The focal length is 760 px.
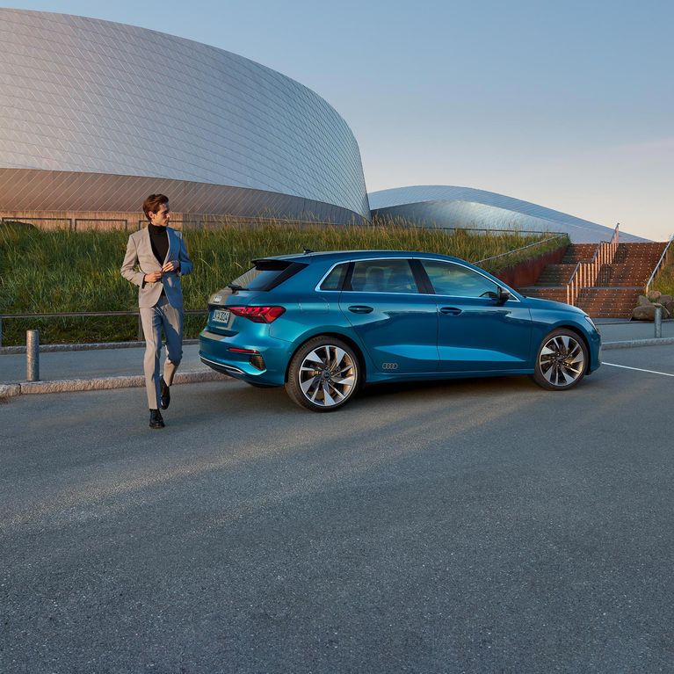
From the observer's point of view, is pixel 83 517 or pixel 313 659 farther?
pixel 83 517

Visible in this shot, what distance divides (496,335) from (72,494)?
5133mm

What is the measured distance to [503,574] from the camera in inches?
137

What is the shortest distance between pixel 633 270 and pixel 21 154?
32.6m

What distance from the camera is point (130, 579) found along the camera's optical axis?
3443 mm

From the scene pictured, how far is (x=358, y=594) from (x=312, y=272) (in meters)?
4.85

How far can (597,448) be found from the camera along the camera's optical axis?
6.05m

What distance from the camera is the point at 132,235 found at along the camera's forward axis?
6.88m

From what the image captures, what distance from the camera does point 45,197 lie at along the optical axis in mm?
42469

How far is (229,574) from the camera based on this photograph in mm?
3486

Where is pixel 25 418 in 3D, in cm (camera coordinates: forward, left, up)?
(743, 302, -79)

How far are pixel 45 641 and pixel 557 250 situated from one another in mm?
29798

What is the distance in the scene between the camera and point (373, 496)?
4.73 meters

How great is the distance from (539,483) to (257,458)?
6.80 ft

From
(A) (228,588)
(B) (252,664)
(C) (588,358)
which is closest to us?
(B) (252,664)

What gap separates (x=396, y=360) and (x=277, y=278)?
4.95ft

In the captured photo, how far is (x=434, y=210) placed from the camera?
68938 millimetres

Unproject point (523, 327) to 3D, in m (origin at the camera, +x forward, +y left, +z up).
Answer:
(8.65, -2.11, 0.11)

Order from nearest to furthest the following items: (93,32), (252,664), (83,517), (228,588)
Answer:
(252,664) < (228,588) < (83,517) < (93,32)

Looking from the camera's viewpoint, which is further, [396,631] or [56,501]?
[56,501]

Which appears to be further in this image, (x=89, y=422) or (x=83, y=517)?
(x=89, y=422)

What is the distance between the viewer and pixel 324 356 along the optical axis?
7625mm

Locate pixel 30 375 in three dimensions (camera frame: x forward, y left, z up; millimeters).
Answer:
(9180, 3682, -464)
